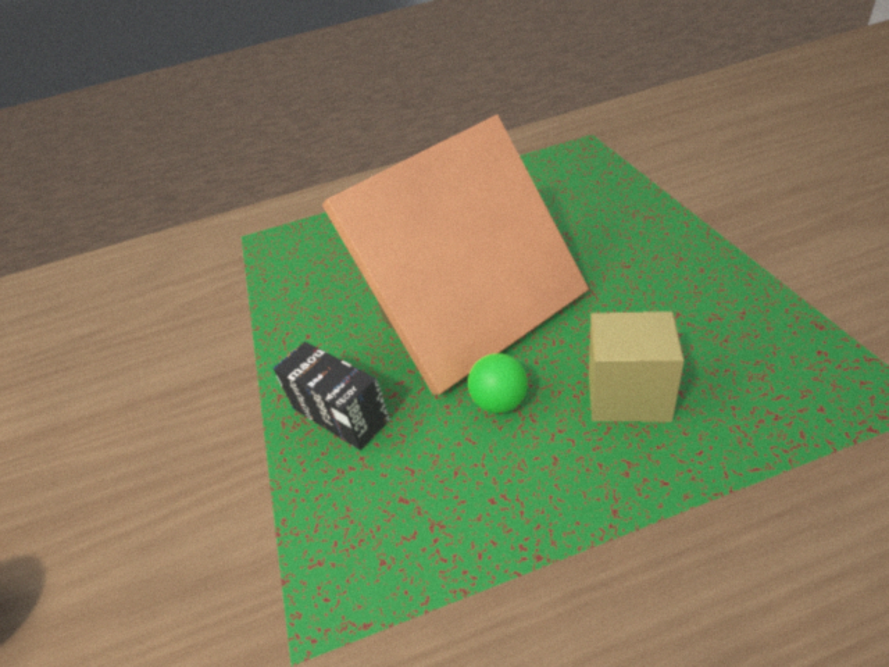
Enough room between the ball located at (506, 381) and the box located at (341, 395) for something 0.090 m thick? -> No
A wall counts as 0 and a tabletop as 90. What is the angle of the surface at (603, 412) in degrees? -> 0
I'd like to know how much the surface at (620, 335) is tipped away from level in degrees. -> 0
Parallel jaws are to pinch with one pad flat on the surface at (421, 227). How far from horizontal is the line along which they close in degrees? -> 38
